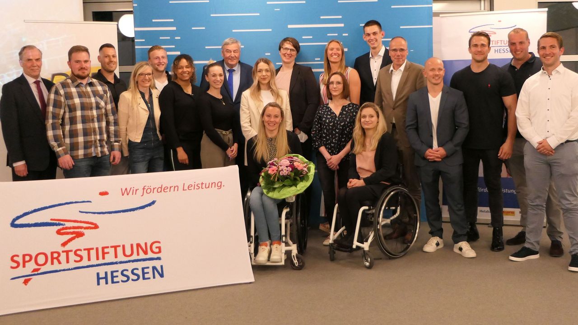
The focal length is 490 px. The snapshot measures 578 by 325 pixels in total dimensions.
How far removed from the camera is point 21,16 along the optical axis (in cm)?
562

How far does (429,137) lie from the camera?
4113 mm

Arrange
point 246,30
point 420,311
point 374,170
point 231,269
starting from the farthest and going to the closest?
point 246,30 > point 374,170 > point 231,269 > point 420,311

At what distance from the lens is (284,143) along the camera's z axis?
409 cm

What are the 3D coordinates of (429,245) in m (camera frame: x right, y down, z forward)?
(1.20, 0.71, 4.17)

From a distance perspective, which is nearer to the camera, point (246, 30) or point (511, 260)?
point (511, 260)

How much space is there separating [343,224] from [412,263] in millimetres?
627

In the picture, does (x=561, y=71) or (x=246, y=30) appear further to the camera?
(x=246, y=30)

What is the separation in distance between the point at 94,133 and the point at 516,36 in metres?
3.70

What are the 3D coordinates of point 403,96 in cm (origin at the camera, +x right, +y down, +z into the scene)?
(105, -61, 448)

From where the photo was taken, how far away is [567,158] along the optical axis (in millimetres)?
3605

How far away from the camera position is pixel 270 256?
12.3 ft

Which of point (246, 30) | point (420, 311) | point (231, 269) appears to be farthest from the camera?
point (246, 30)

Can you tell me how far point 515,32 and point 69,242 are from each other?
13.0 feet

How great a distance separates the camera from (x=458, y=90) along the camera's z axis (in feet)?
13.4

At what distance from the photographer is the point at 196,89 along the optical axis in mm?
4551

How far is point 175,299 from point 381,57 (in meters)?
3.12

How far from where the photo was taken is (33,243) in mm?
3102

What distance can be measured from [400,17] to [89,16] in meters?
4.08

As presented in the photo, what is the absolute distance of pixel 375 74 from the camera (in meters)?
4.91

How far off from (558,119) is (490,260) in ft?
3.93

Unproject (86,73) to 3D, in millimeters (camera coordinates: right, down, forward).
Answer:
(-1685, -740, 4035)

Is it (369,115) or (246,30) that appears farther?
(246,30)
